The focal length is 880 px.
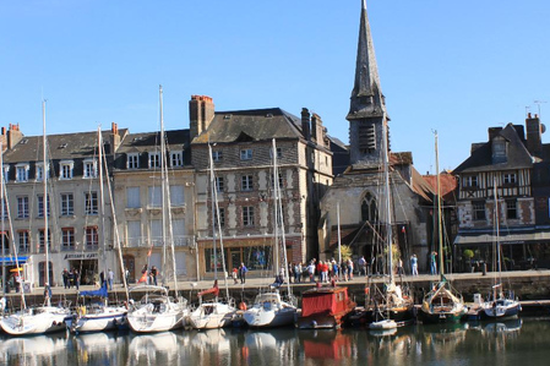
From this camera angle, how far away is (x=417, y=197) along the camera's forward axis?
181 ft

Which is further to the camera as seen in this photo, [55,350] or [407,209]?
[407,209]

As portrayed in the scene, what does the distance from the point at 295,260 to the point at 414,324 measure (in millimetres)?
13428

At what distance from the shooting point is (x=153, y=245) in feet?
188

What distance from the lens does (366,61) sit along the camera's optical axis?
5837 centimetres

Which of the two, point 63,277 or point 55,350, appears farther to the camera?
point 63,277

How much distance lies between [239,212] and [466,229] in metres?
14.3

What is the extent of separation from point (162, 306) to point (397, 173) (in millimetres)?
18241

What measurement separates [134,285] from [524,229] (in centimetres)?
2341

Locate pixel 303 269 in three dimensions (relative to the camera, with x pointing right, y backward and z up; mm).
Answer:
(1709, -53604, -5289)

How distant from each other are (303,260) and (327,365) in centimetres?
2342

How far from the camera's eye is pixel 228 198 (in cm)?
5663

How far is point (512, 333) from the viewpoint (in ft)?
127

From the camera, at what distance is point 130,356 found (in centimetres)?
3627

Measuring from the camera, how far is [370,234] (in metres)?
54.4

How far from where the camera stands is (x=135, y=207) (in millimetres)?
58172

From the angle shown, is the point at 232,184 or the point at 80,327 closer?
the point at 80,327

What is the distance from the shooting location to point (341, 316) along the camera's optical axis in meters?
43.2

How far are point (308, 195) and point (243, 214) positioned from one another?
176 inches

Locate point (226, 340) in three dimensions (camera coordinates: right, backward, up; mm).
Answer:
(-2249, -40338, -7250)

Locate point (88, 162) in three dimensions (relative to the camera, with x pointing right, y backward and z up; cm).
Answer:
(-1254, -5930, 140)
